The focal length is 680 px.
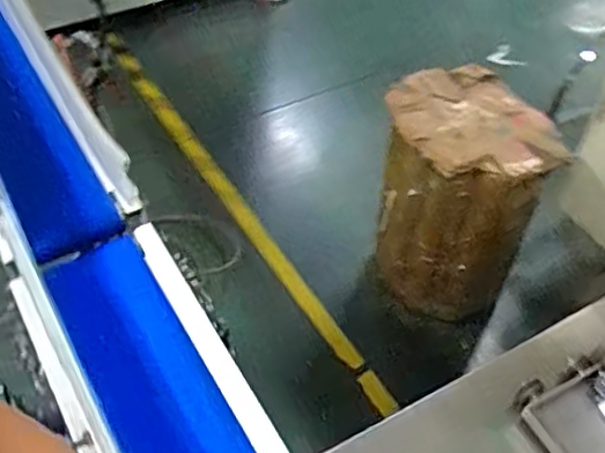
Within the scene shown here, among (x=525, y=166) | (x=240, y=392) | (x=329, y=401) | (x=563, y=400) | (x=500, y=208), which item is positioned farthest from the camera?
(x=329, y=401)

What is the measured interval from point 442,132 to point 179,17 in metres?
1.698

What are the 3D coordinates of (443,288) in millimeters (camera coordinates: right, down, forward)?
(339, 149, 1619)

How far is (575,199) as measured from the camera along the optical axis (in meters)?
1.645

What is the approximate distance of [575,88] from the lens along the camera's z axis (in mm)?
1525

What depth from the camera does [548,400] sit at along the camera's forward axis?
70.4cm

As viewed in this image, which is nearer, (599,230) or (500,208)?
(500,208)

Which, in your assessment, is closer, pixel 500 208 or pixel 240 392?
pixel 240 392

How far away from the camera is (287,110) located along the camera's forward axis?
222.5 cm

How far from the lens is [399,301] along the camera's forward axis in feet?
5.434

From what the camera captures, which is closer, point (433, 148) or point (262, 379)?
point (433, 148)

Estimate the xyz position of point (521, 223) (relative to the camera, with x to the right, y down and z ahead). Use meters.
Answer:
(0.483, -0.006, 1.479)

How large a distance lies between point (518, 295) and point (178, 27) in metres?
1.697

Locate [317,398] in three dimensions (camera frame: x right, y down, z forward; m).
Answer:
(0.036, 0.412, 1.631)

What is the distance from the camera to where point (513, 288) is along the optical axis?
1859mm

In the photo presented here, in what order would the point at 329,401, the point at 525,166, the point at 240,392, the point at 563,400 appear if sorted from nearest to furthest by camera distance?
the point at 563,400 < the point at 240,392 < the point at 525,166 < the point at 329,401

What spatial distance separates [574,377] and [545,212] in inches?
41.99

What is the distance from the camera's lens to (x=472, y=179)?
1.324 meters

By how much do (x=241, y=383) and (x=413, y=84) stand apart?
85.1cm

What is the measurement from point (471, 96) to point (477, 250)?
1.127 ft

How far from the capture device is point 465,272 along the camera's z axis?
1.582 m

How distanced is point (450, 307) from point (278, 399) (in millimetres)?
486

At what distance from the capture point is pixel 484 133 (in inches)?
54.60
